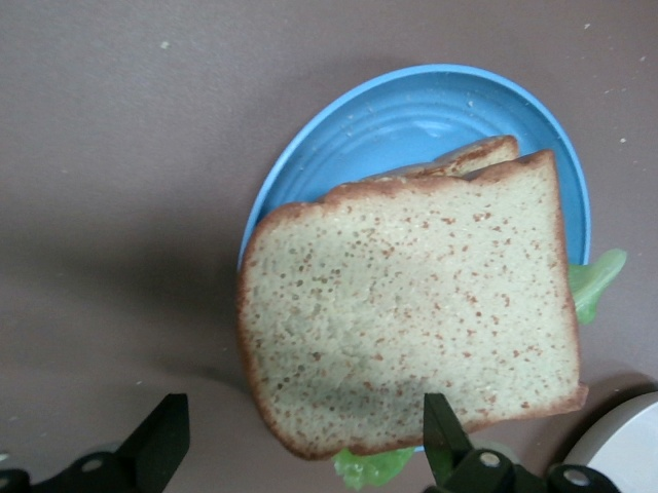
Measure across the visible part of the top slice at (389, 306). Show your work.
True size ~ 14.0 cm
Opposite edges: (239, 341), (567, 266)
Apparent size = sqrt((567 - 239)**2 + (341 - 266)**2) = 336 px
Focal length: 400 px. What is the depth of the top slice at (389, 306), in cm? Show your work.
Distance from the camera = focal length * true size / apparent size = 400 * 14.0 / 336 = 16.7 cm
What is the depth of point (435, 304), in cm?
16.3
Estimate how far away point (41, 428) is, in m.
0.177
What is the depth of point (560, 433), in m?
0.305
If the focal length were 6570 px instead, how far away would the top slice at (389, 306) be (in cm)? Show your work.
Distance from the camera = focal length * true size / apparent size = 6570 * 14.0 / 336 = 273.8 cm
